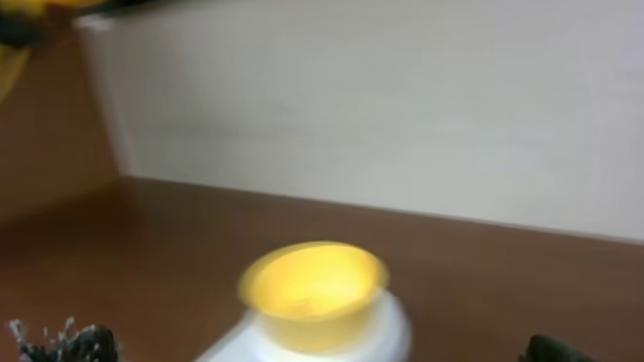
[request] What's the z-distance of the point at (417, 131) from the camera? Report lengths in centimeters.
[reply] It's about 64.6cm away.
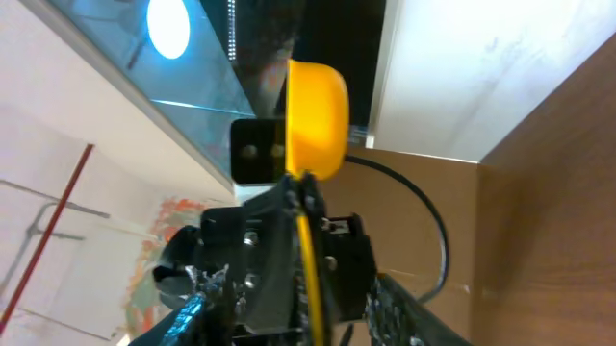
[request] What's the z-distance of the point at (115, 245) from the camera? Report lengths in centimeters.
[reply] It's about 251.4cm away.
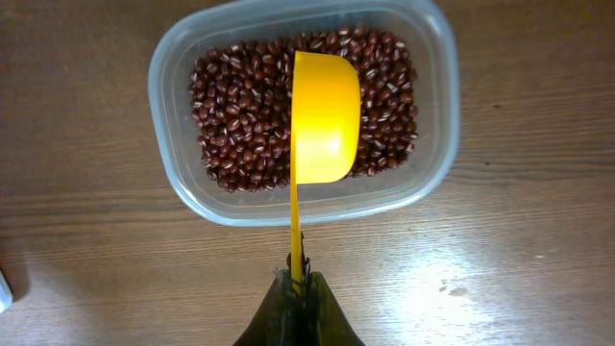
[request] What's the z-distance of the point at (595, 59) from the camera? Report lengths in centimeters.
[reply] It's about 22.1cm away.
